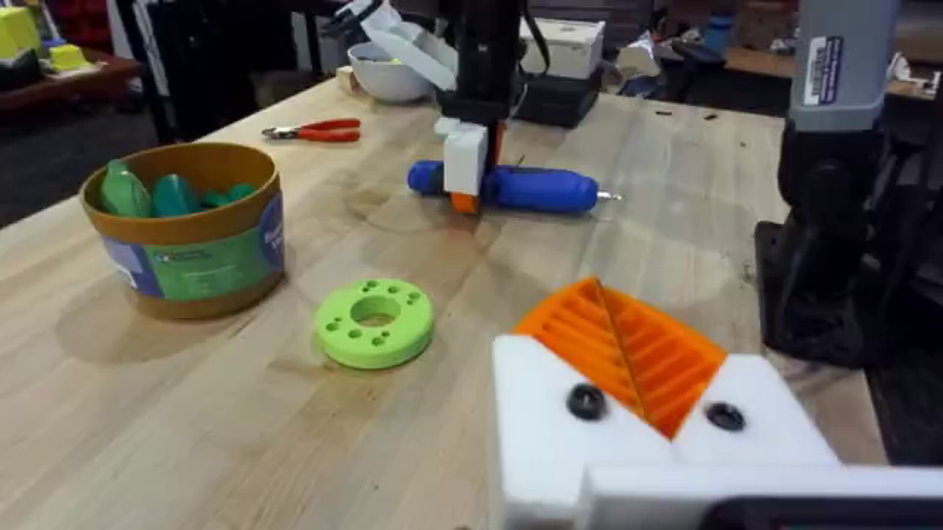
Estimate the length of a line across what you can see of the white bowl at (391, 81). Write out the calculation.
True size: about 13.2 cm
Edge pixels: (348, 53), (416, 99)
Size in pixels = sqrt((416 - 348)^2 + (99 - 53)^2) = 82 px
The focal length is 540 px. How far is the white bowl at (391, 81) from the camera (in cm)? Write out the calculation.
Depth = focal length * true size / size in pixels = 540 * 13.2 / 82 = 86.9 cm
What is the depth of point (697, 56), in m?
1.526
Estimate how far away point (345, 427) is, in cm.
34.6
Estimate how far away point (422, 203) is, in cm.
59.4
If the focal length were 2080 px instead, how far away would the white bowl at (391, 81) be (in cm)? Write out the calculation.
Depth = focal length * true size / size in pixels = 2080 * 13.2 / 82 = 334.8 cm
